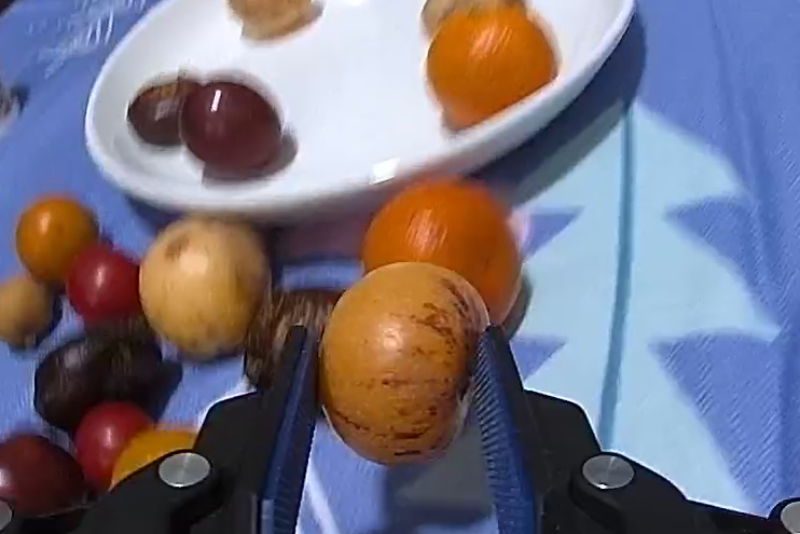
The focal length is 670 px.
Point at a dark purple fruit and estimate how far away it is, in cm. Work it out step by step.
Location: (230, 121)
Opposite edges: (194, 88), (269, 166)
Size in pixels = √((269 − 194)² + (166 − 88)²) = 108 px
Real size ≈ 4.1 cm
Depth = focal length × real size ÷ size in pixels = 670 × 4.1 ÷ 108 = 25.4 cm
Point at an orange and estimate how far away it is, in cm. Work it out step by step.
Location: (451, 223)
Opposite edges: (379, 210), (519, 266)
Size in pixels = √((519 − 379)² + (266 − 210)²) = 151 px
Real size ≈ 4.0 cm
Depth = focal length × real size ÷ size in pixels = 670 × 4.0 ÷ 151 = 17.7 cm
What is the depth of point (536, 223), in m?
0.21
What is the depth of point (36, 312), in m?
0.23
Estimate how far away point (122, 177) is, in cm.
23.2
